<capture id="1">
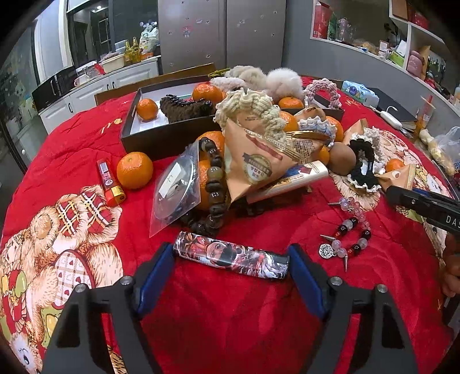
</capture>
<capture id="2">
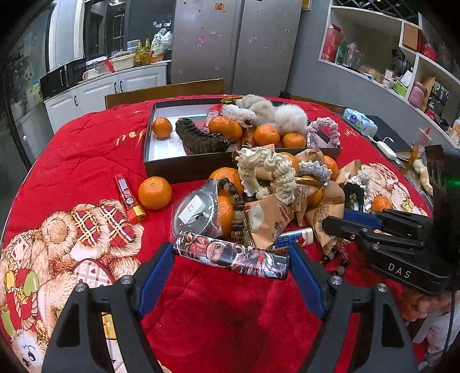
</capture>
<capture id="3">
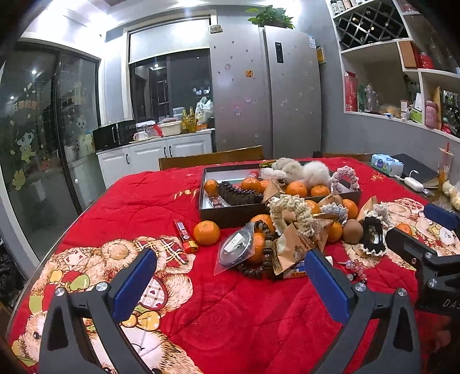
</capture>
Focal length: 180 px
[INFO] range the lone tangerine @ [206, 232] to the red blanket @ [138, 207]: 20.7 cm.
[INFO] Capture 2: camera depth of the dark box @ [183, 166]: 19.5 cm.
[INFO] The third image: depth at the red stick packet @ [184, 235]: 25.2 cm.
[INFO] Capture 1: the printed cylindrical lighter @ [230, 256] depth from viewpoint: 10.7 cm.
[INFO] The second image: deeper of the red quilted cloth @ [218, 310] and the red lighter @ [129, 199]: The red lighter.
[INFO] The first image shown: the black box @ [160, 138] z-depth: 16.0 cm.
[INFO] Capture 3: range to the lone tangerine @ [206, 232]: 24.0 cm.
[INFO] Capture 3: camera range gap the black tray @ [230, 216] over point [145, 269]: 17.8 cm.
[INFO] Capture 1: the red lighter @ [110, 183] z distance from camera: 14.6 cm.
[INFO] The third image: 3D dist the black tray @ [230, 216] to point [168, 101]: 208.2 cm.
